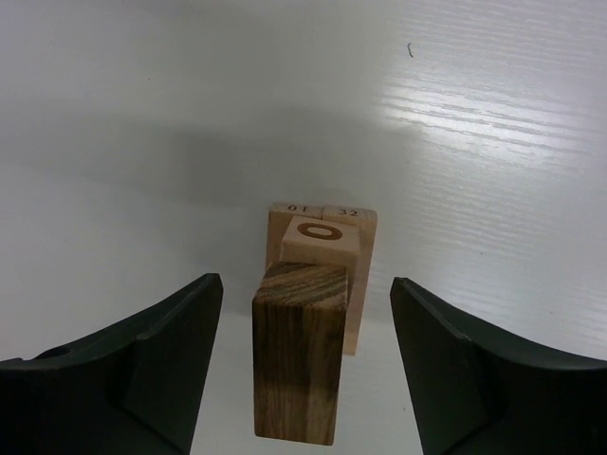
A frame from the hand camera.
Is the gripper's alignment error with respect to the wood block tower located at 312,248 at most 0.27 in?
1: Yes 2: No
2

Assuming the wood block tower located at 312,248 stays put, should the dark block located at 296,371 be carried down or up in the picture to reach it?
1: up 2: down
1

